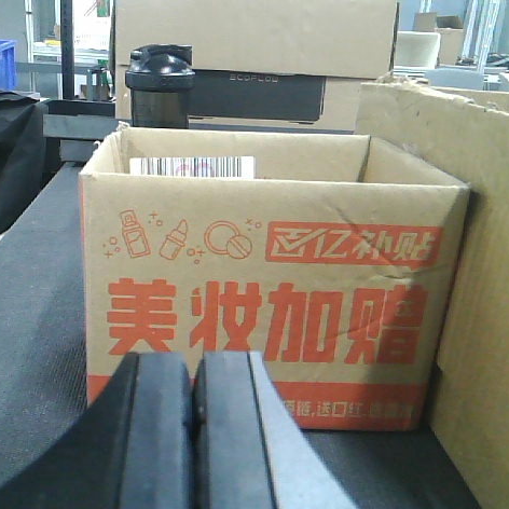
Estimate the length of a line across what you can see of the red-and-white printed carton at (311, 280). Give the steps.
True size ≈ 19.6 cm
Edge pixels: (84, 273), (448, 285)
Size in pixels = √((448 − 84)² + (285 − 273)²) = 364 px
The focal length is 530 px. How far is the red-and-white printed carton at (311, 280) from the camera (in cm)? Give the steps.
Depth = focal length × true size ÷ size in pixels = 530 × 19.6 ÷ 364 = 28.5 cm
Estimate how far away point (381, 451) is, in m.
0.306
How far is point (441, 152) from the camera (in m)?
0.314
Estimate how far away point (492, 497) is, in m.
0.258
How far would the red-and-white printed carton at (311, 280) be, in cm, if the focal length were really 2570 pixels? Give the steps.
Depth = focal length × true size ÷ size in pixels = 2570 × 19.6 ÷ 364 = 138.4 cm
